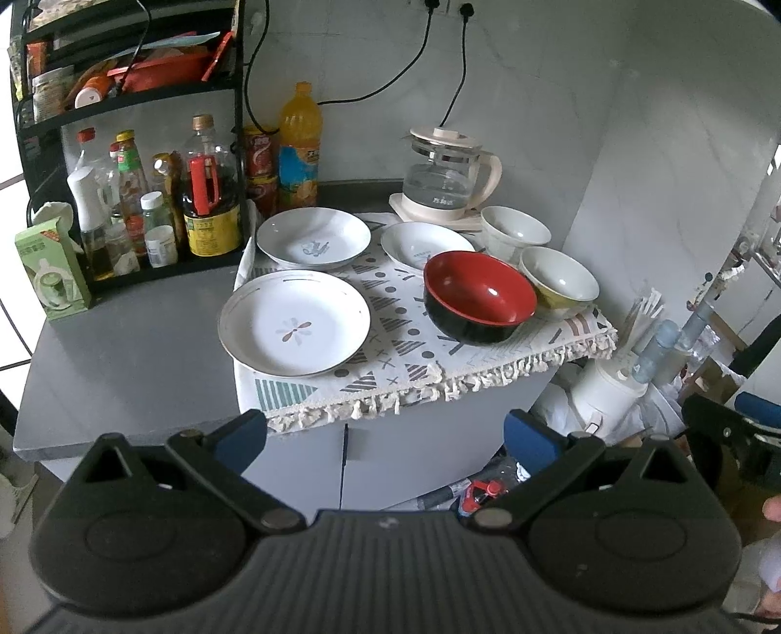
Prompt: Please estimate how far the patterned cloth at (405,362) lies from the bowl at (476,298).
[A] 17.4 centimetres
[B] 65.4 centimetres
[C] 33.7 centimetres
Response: A

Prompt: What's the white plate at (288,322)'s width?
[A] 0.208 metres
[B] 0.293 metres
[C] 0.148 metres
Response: A

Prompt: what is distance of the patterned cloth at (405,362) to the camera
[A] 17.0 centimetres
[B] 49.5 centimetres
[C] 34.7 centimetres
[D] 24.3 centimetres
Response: B

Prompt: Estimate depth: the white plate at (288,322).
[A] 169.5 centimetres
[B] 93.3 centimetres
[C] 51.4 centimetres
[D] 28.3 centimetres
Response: C

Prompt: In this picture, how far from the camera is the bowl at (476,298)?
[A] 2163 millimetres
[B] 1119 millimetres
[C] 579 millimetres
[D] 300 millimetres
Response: C

